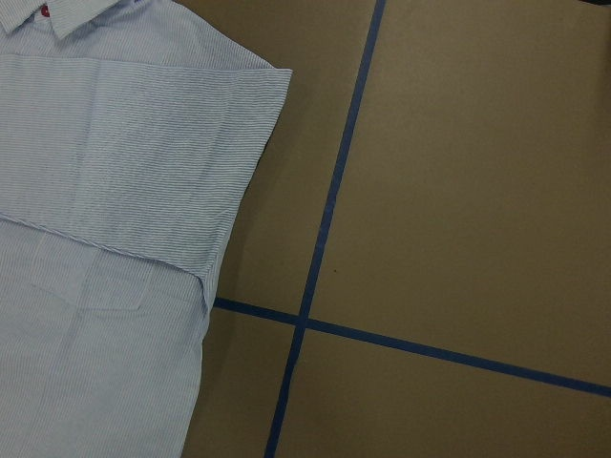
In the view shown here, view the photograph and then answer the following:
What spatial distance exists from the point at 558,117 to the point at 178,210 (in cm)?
40.8

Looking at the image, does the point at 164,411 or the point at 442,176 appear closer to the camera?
the point at 164,411

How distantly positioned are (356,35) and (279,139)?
0.459ft

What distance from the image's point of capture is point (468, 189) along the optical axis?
45.7cm

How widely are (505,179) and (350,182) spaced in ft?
0.531

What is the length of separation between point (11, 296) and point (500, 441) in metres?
0.499

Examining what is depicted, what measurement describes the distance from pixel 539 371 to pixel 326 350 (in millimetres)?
216

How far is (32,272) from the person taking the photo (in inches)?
16.93

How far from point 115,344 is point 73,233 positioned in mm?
118

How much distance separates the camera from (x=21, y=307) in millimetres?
425

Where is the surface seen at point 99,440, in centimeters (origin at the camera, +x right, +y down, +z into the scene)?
(-19.6, 20.2, 41.7)

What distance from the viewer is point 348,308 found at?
44.2 cm

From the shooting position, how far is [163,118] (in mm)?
449

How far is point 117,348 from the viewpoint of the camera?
1.392 ft

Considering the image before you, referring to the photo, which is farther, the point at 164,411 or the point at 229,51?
the point at 229,51

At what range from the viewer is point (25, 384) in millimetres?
419

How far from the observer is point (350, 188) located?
17.82 inches

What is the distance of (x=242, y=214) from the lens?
447 millimetres

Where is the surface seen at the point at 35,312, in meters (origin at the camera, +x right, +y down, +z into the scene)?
(-0.261, 0.082, 0.425)

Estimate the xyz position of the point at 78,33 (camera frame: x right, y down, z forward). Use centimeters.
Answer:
(-23.7, -20.1, 45.7)
